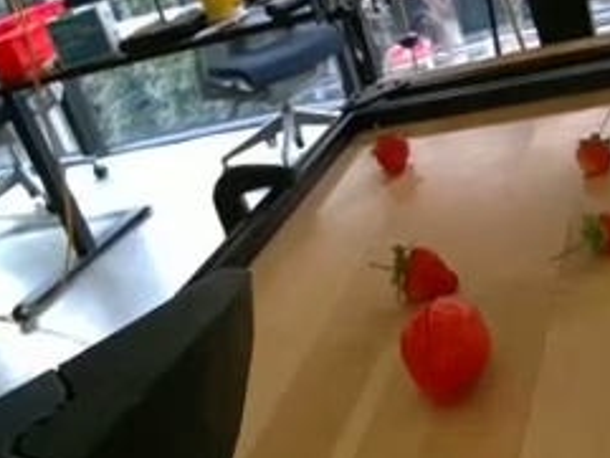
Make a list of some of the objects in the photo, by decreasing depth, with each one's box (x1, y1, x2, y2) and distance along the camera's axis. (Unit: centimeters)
red strawberry: [372, 134, 410, 177]; 72.4 cm
red strawberry: [392, 245, 461, 304]; 49.7 cm
red strawberry: [400, 299, 491, 405]; 40.2 cm

